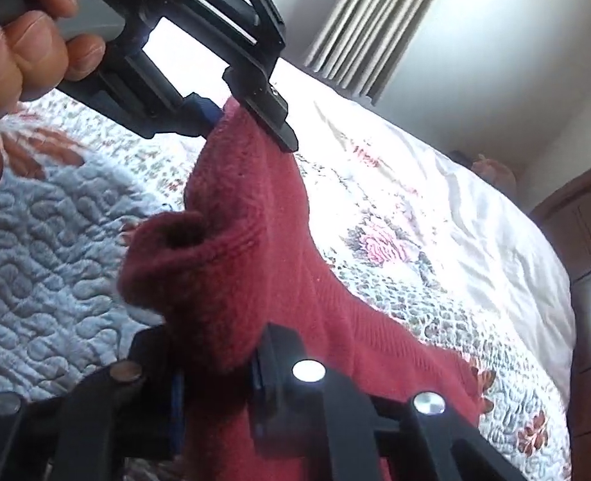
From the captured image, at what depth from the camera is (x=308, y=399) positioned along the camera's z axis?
3.07 inches

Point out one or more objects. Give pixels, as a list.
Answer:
- red knit garment [258,243]

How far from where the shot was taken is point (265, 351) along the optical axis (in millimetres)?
91

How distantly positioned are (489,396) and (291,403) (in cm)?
44.5

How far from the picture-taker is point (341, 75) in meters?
1.707

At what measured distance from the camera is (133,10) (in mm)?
130

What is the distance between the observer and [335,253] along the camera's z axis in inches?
27.81

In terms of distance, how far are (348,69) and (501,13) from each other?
831 mm

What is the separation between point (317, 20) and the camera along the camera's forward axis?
5.486 feet

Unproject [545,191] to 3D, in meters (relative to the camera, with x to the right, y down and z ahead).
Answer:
(1.294, -0.205, 1.695)

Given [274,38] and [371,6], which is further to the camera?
[371,6]

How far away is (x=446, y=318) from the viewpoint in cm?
47.5

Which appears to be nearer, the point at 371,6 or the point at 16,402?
the point at 16,402

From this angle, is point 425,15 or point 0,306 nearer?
point 0,306

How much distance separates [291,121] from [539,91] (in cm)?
152.7

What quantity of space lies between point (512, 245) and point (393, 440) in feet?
3.570

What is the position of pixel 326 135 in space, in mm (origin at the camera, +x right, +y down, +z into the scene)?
(84, -265, 982)

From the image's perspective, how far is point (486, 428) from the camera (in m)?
0.393
